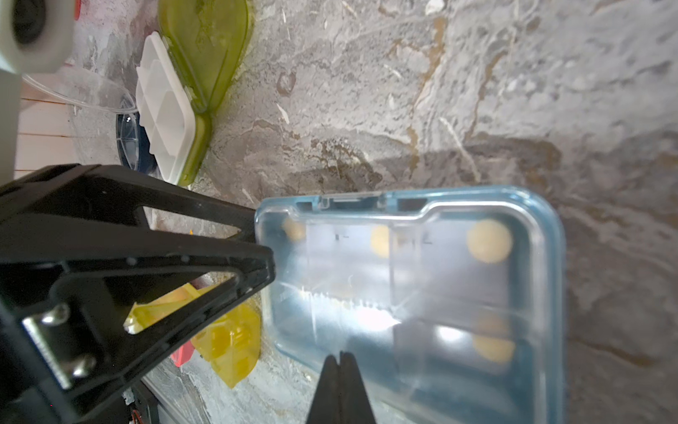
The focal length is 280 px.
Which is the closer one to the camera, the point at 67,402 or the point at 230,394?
the point at 67,402

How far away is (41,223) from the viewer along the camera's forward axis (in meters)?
0.08

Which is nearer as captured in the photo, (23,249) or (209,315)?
(23,249)

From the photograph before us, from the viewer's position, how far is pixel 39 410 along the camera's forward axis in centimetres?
9.1

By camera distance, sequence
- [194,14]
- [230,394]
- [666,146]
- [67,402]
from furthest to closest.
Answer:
[230,394] → [194,14] → [67,402] → [666,146]

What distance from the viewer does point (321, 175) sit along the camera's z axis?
0.13 m

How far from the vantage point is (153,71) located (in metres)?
0.20

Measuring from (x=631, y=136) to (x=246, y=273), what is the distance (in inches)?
4.91

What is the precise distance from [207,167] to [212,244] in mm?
117

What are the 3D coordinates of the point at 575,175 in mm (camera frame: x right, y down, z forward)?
(62, -9, 72)

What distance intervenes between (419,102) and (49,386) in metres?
0.15

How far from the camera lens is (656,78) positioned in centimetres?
6.2

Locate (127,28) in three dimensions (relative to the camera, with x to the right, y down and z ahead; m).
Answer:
(-0.211, -0.171, 0.281)

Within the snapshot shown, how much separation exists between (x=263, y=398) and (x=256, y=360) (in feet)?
0.09

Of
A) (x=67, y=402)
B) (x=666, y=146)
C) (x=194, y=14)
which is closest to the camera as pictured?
(x=666, y=146)

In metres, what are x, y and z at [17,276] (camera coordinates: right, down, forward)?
(-0.089, 0.017, 0.079)

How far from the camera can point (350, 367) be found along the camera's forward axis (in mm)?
85

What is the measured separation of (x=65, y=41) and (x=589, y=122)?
0.16 metres

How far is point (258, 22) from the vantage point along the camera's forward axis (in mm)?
149

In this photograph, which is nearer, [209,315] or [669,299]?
[669,299]

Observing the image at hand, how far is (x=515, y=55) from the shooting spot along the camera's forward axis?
7.8 cm

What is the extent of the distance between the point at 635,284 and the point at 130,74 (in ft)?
1.29

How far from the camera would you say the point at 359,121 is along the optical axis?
11.4 centimetres
